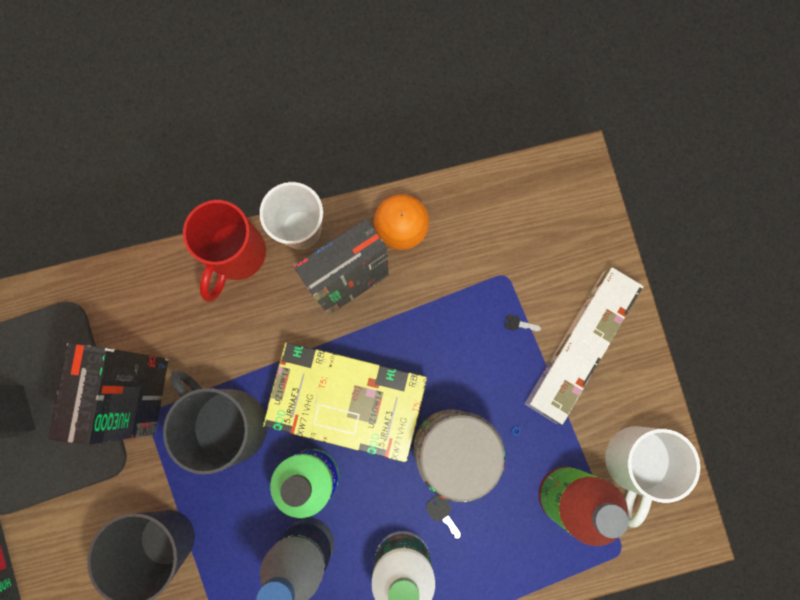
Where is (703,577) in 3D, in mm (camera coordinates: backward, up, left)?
(-1471, -579, -633)

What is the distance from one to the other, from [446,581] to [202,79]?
1.26m

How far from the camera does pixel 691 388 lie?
5.004 ft

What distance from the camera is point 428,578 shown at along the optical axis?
705 mm

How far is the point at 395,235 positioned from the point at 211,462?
0.33 m

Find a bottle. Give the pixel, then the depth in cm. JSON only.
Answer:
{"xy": [304, 483], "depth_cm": 70.0}

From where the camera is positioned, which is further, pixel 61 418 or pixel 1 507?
pixel 1 507

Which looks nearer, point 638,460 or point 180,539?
point 180,539

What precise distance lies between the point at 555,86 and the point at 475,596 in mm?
1188

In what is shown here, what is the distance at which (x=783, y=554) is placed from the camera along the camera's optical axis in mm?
1478

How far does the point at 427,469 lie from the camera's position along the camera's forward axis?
68.9cm

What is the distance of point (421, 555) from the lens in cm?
72.5

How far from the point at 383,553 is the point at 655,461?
34.0 cm

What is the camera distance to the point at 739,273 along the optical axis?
5.119 feet

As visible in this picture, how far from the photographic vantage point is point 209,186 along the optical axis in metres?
1.58

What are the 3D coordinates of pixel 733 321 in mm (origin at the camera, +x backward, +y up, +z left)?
(-1546, -47, -730)

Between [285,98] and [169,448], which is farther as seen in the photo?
[285,98]

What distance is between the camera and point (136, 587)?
0.74 metres
